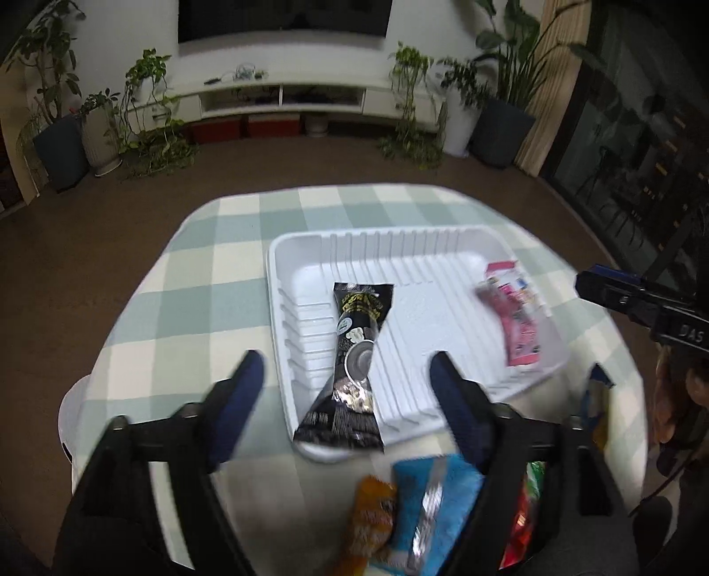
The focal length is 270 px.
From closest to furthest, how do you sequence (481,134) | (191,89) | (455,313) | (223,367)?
1. (223,367)
2. (455,313)
3. (191,89)
4. (481,134)

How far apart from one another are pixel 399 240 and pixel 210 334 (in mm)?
215

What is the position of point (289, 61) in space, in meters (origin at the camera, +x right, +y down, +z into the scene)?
(-0.382, -1.487, 1.348)

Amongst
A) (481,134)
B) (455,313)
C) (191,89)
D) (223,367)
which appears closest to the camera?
(223,367)

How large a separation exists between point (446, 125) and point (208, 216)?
1.891m

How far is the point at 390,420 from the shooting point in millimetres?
193

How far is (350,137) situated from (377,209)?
5.407 ft

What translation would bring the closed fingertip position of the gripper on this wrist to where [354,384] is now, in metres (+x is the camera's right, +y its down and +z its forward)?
(0.005, 0.028, 0.035)

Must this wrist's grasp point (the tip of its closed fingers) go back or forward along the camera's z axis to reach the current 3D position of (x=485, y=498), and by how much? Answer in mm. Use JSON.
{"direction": "back", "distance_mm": 90}

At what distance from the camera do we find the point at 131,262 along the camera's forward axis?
2.847ft

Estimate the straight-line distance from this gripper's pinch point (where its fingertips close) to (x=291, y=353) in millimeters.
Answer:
76

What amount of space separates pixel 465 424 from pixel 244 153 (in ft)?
5.736

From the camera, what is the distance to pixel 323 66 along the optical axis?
4.668ft

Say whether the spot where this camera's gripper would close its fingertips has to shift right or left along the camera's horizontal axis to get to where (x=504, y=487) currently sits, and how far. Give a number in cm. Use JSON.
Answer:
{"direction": "right", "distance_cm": 3.6}

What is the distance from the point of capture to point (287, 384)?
17.2 cm

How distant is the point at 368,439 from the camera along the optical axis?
0.492ft

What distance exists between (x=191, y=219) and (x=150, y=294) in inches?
4.79

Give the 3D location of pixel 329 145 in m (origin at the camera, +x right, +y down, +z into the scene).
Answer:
(-0.112, -0.886, 1.594)

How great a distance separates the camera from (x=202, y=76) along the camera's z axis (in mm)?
1241

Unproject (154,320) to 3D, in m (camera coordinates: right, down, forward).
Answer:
(-0.181, 0.034, 0.211)

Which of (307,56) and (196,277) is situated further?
(307,56)

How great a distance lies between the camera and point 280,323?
0.203m

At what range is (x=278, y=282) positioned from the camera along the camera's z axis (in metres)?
0.228

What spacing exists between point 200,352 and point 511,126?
2220mm

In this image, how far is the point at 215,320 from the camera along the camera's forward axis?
8.84 inches

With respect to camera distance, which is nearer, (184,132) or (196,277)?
(196,277)
